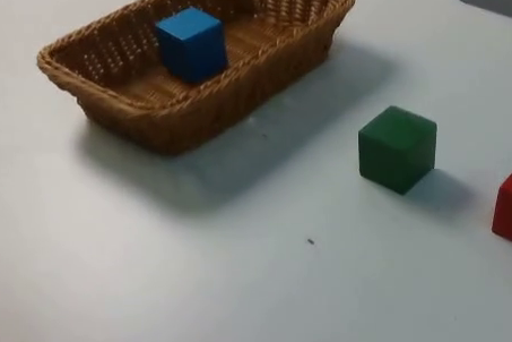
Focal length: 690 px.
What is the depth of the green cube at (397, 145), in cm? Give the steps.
Physical size ≈ 6.7 cm
Edge pixels: (380, 185), (412, 114)
Size in the image = √((412 - 380)² + (185 - 114)²) = 78 px
Depth = focal length · physical size / size in the image = 690 · 6.7 / 78 = 59.3 cm
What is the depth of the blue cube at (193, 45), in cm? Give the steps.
Physical size ≈ 7.0 cm
Edge pixels: (159, 52), (224, 39)
Size in the image = √((224 - 159)² + (52 - 39)²) = 66 px
Depth = focal length · physical size / size in the image = 690 · 7.0 / 66 = 73.2 cm
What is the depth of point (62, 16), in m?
0.86
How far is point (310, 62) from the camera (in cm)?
73.6
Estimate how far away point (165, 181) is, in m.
0.64
